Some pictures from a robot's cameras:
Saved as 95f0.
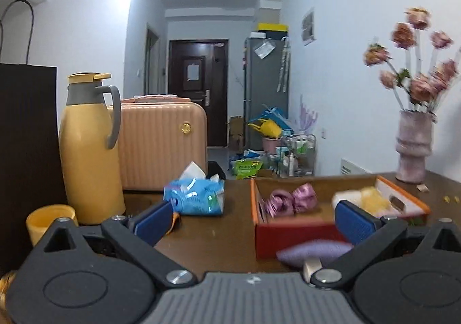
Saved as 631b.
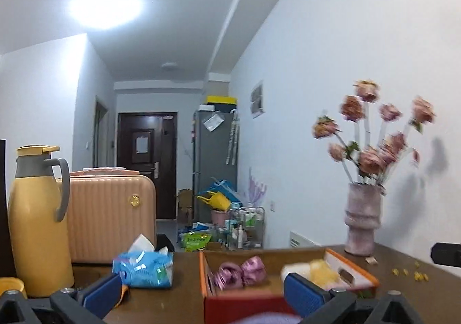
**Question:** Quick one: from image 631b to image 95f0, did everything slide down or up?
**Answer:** Up.

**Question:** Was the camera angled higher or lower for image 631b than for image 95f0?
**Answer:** Higher.

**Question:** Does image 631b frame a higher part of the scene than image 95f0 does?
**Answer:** Yes.

